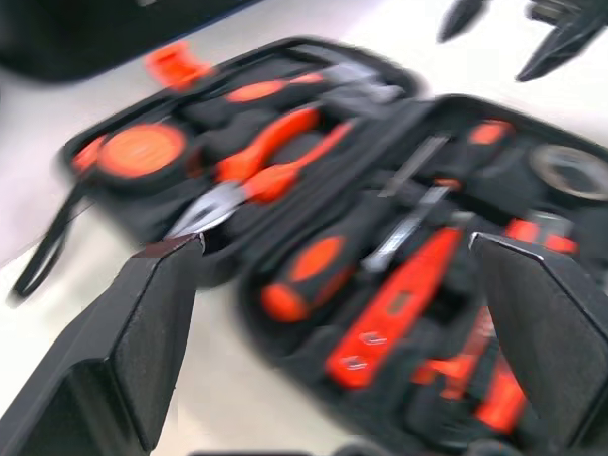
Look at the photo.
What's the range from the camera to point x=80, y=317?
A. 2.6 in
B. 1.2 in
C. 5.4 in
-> A
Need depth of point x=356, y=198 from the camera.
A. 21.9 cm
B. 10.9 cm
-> A
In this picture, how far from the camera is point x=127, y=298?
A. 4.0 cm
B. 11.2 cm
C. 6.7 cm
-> C
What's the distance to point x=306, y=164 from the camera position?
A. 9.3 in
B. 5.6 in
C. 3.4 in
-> A
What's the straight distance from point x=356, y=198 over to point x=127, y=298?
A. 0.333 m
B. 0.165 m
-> B
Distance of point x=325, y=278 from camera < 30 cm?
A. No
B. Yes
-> B
